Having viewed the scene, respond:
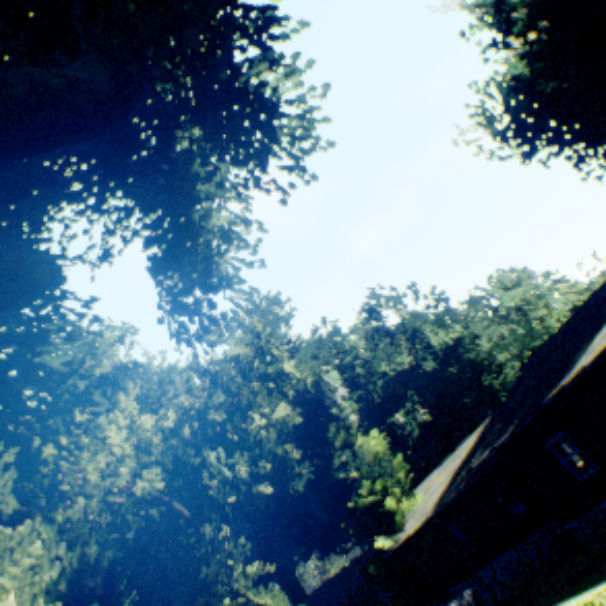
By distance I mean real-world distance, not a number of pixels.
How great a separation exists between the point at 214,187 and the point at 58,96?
950 centimetres

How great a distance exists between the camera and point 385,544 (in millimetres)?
38675

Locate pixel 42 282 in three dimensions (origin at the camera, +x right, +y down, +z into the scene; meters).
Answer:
(-6.48, -0.52, 15.63)

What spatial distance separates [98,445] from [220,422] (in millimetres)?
7287

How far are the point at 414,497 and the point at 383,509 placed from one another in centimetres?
302

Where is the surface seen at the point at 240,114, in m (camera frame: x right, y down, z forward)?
(-2.07, -5.92, 20.67)

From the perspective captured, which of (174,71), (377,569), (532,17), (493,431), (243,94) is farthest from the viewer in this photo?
(377,569)

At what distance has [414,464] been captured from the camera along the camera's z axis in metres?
53.8

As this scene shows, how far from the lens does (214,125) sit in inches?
826

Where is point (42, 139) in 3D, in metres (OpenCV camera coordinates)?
(-5.43, -3.38, 13.09)

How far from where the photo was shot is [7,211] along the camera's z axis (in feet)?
64.5

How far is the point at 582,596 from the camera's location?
18426 mm

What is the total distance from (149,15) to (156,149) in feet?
36.3

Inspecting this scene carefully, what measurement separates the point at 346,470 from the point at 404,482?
402 cm

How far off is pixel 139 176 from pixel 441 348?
116 feet

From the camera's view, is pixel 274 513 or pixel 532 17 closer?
pixel 532 17

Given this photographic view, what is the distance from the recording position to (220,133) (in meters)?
21.6

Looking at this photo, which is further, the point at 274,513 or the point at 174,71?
the point at 274,513

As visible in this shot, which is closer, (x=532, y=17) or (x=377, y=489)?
(x=532, y=17)

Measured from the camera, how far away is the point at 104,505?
33.4 metres

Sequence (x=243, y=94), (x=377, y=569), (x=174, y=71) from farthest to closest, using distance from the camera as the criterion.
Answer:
(x=377, y=569) > (x=174, y=71) > (x=243, y=94)

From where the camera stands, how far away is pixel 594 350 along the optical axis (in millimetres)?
20673

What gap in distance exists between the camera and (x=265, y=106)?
20.5 meters
